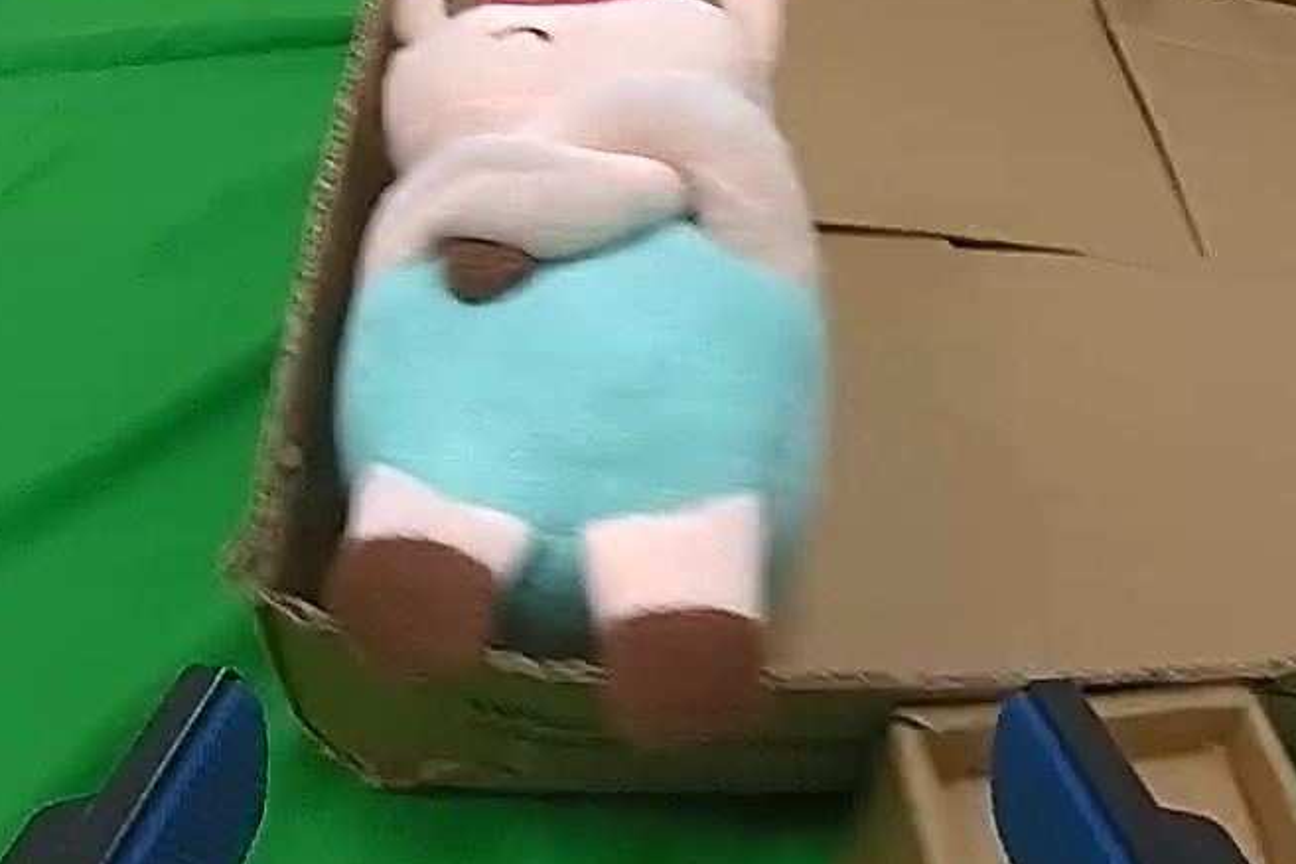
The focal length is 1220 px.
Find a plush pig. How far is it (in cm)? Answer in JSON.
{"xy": [578, 395], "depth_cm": 20.4}
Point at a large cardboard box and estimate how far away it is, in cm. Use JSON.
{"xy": [1269, 342], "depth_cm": 35.7}
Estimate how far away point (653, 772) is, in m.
0.230
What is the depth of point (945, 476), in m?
0.303
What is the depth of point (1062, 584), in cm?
28.6
